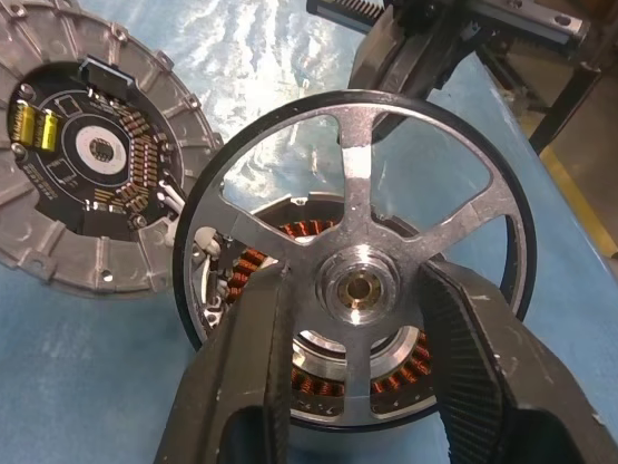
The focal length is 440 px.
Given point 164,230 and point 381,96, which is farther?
point 164,230

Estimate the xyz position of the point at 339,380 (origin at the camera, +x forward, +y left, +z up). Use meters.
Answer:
(0.133, -0.009, -0.046)

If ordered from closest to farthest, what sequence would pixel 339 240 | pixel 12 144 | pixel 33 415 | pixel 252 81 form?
pixel 339 240 → pixel 12 144 → pixel 33 415 → pixel 252 81

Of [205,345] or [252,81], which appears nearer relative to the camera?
[205,345]

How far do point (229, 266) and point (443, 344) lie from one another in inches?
3.55

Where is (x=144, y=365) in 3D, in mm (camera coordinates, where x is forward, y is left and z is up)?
(157, 59, -48)

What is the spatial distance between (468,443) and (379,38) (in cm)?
14.8

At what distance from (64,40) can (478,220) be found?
0.418 feet

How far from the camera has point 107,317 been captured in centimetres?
16.6

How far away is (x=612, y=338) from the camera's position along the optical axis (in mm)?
221

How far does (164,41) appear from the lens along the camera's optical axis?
0.310 m

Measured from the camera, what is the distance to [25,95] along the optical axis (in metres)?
0.118

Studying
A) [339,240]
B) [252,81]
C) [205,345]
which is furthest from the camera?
[252,81]

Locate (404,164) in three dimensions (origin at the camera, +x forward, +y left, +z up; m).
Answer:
(0.278, -0.061, 0.042)

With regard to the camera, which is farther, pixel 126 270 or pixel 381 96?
pixel 126 270

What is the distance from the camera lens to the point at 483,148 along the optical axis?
0.304ft

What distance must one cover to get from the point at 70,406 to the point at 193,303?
7.7 cm

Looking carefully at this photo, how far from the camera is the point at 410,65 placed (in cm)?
16.2

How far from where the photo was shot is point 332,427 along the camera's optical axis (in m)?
0.109

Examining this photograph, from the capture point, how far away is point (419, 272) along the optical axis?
92 mm

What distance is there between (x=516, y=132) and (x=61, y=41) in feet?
1.036

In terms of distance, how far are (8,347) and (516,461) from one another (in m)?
0.162

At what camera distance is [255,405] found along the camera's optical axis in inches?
2.26
